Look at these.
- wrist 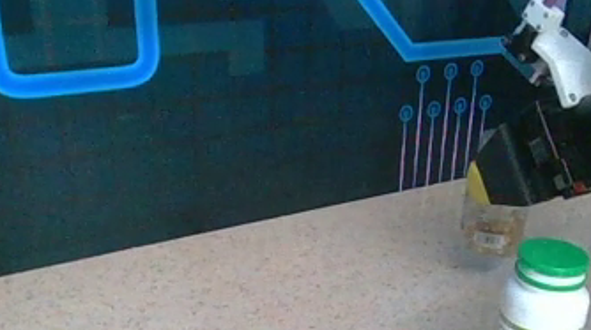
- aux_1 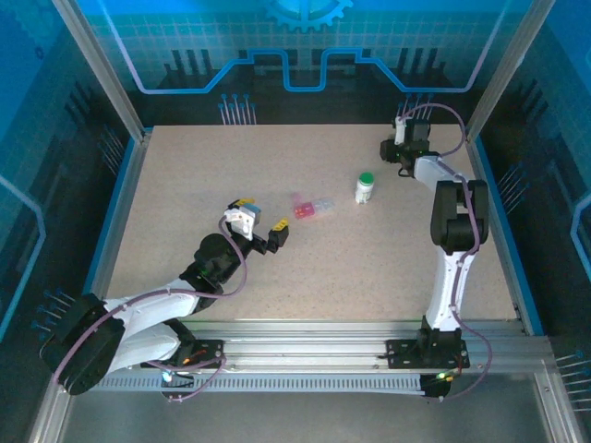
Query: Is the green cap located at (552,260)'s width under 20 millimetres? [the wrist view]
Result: no
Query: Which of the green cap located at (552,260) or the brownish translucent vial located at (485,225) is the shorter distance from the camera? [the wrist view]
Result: green cap
